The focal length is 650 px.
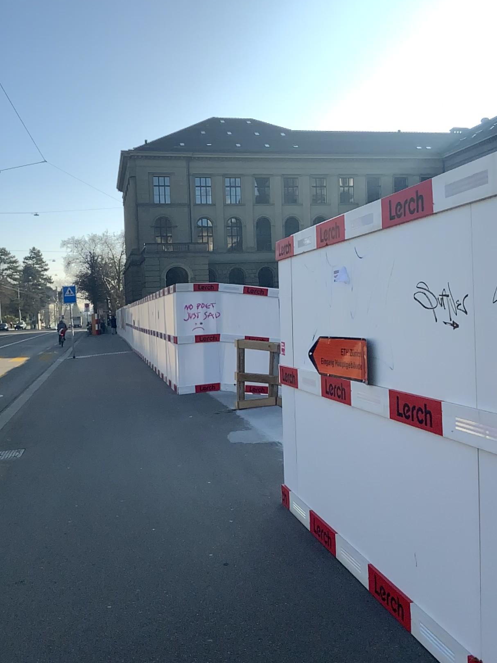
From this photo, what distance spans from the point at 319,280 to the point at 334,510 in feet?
5.00

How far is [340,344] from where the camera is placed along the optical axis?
153 inches

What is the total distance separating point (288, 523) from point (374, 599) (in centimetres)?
138

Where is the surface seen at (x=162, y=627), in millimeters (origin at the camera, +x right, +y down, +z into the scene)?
(-422, 1452, 3244)

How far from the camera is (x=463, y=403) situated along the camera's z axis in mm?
2637

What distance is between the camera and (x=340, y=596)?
3498 mm

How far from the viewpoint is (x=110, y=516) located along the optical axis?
4854 millimetres

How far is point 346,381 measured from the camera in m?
3.83

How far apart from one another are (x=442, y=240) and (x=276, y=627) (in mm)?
1993

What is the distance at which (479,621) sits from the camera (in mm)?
2552

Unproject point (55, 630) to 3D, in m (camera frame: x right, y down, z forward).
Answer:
(-0.96, 1.48, 3.27)

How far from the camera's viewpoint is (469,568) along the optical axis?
103 inches

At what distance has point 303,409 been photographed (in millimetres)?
4751

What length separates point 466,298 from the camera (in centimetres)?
259

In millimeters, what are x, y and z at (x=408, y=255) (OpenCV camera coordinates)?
(747, -355, 3051)

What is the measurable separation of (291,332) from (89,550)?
2.04 m

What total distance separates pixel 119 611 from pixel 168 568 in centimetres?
56
